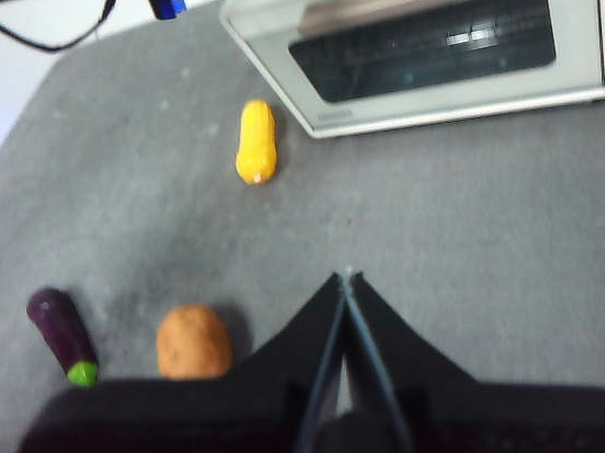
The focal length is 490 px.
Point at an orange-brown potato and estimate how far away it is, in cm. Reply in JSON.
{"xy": [193, 346], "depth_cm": 43.2}
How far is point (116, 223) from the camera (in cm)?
65.6
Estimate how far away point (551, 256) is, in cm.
39.9
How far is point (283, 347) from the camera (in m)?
0.089
